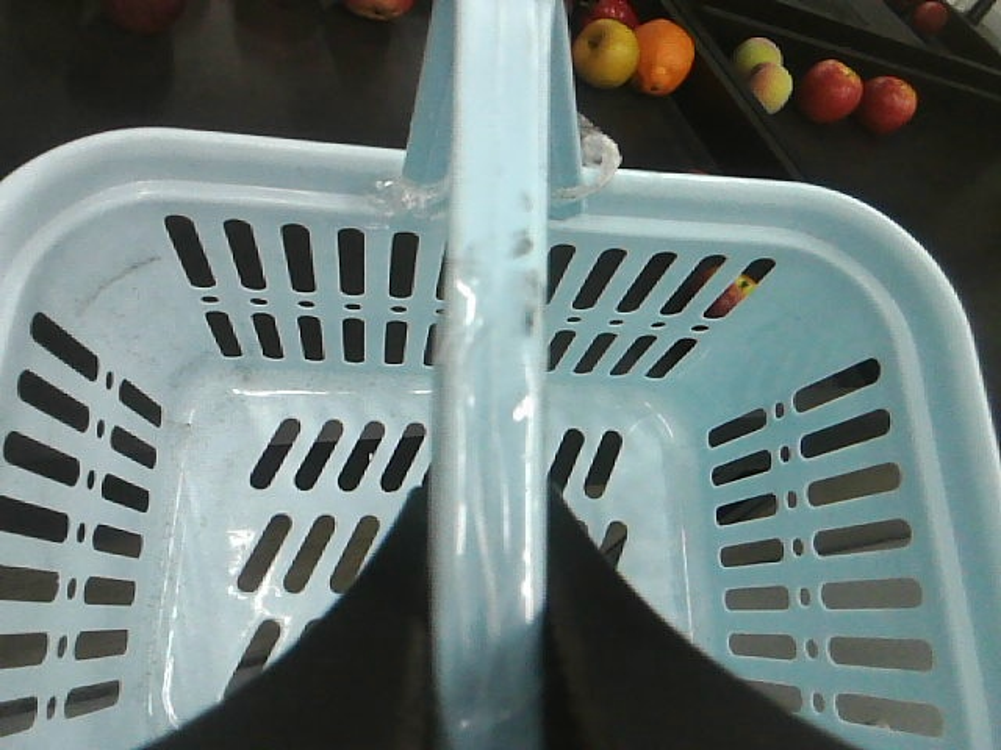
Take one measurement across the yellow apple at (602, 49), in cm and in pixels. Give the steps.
Actual span ≈ 8.8 cm
Edge pixels: (582, 30), (630, 77)
Span in the image = √((630 − 582)² + (77 − 30)²) = 67 px
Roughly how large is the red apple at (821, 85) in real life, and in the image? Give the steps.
Actual span ≈ 9.7 cm
Edge pixels: (807, 71), (849, 113)
Span in the image = √((849 − 807)² + (113 − 71)²) = 59 px
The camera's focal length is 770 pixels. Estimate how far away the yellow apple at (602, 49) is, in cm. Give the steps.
Distance from the camera = focal length × actual span ÷ span in the image = 770 × 8.8 ÷ 67 = 101.1 cm
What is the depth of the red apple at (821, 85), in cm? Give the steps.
Distance from the camera = focal length × actual span ÷ span in the image = 770 × 9.7 ÷ 59 = 126.6 cm
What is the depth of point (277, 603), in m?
0.29
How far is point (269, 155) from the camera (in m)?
0.21
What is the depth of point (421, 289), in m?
0.27
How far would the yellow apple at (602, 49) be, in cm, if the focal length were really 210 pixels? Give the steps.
Distance from the camera = focal length × actual span ÷ span in the image = 210 × 8.8 ÷ 67 = 27.6 cm
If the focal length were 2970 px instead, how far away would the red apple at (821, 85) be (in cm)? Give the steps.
Distance from the camera = focal length × actual span ÷ span in the image = 2970 × 9.7 ÷ 59 = 488.3 cm
